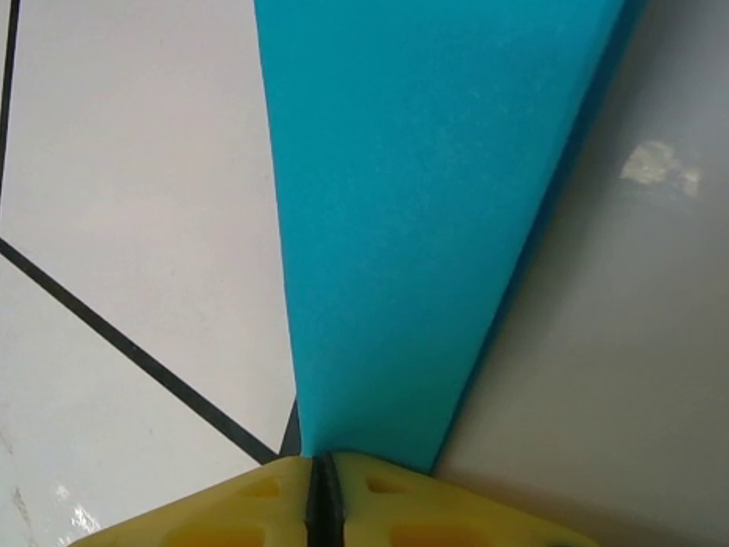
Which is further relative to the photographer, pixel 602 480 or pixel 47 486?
pixel 47 486

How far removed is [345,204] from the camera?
0.081m

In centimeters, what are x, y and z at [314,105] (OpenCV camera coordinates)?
(-0.7, -2.2, 8.1)

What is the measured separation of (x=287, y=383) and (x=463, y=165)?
0.047m

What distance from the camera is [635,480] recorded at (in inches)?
2.85

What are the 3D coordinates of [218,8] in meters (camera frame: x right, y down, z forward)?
(-0.023, -0.043, 0.097)

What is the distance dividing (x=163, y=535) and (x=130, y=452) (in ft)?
0.212

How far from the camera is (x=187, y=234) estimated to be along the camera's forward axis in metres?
0.107

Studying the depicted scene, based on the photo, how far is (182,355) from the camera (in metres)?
0.112

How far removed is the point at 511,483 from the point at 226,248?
5.6 cm

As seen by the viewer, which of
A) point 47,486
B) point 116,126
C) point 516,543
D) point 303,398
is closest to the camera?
point 516,543

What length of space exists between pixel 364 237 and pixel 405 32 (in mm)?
26

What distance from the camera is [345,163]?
80 millimetres

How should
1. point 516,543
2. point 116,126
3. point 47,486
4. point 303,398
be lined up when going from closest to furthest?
point 516,543
point 303,398
point 116,126
point 47,486

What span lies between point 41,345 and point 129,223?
47 millimetres

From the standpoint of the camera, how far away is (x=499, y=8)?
66 millimetres

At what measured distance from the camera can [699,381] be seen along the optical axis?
0.222 feet

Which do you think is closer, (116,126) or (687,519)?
(687,519)

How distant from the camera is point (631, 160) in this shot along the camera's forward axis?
0.068 m

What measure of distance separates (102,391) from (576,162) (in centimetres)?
10.5

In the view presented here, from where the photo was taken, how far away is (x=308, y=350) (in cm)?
8.8

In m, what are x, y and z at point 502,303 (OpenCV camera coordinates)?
(0.016, 0.003, 0.075)

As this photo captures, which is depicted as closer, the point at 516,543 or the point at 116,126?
the point at 516,543
